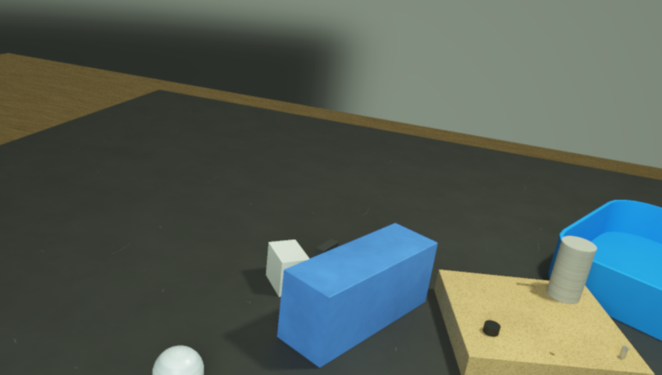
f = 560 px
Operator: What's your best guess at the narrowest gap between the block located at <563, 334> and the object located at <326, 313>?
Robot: approx. 15 millimeters
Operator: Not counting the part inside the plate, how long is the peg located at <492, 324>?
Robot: approx. 8 millimeters
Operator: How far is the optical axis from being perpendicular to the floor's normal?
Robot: approx. 22°
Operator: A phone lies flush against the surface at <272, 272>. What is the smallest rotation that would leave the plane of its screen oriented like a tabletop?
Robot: approx. 90°
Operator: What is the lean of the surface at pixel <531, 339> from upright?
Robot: approx. 90°
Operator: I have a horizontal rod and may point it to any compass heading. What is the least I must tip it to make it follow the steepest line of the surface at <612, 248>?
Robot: approx. 0°
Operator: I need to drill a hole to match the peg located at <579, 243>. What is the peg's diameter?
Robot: approx. 35 millimeters
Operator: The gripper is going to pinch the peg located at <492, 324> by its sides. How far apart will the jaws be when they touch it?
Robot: approx. 15 millimeters
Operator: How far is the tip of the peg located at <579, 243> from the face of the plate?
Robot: approx. 64 millimeters
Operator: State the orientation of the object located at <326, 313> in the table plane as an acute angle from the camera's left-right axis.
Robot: approx. 47°
